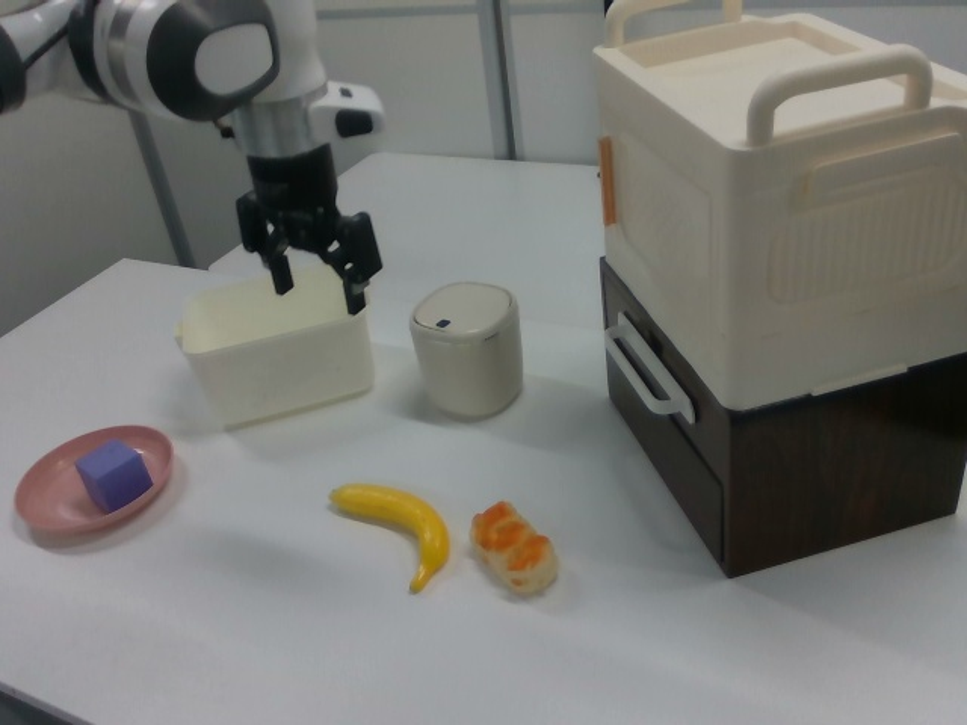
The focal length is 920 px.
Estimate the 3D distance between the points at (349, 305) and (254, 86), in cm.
24.0
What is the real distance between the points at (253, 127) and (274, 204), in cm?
7.5
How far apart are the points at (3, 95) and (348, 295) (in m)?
0.328
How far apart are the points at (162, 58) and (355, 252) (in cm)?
24.4
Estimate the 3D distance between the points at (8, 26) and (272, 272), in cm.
32.0
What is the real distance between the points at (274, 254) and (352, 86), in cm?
18.1
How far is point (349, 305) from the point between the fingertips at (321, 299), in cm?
4.9
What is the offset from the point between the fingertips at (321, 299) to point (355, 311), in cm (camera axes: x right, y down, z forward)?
3.8, 1.4, -2.7
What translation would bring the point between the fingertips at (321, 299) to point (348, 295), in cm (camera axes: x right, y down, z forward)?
3.3, -0.1, -4.2
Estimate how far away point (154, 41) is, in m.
0.647
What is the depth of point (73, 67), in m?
0.704
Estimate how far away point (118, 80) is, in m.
0.681
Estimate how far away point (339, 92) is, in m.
0.799
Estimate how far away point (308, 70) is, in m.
0.762
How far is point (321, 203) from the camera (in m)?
0.824
